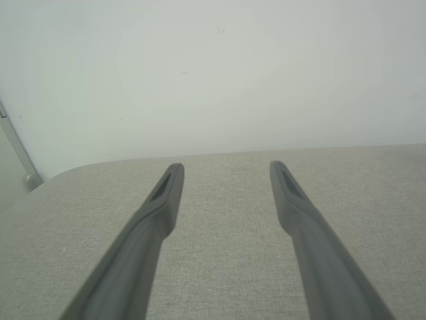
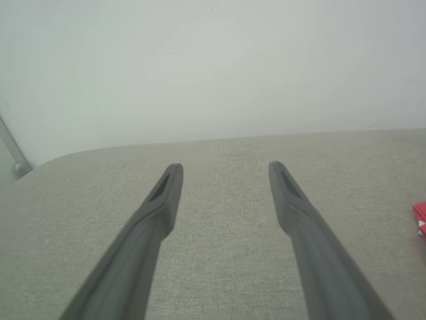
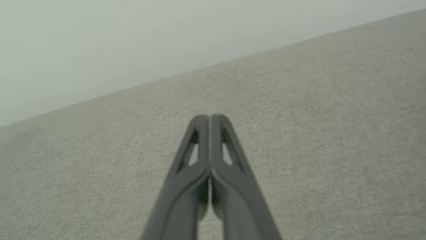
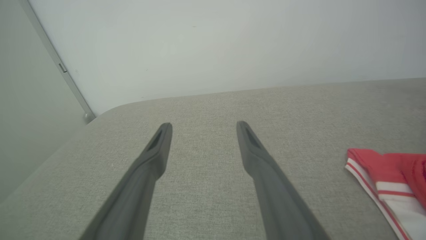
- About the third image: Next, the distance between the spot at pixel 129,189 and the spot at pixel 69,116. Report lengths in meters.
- Close to 0.267 m.
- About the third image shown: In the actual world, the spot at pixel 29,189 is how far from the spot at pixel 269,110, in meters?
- About 0.276 m, straight-line.
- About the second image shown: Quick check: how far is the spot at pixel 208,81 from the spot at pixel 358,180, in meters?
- 0.429 m
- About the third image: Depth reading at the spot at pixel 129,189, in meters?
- I'd estimate 0.294 m.
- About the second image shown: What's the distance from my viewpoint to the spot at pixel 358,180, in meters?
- The spot at pixel 358,180 sits about 0.277 m away.
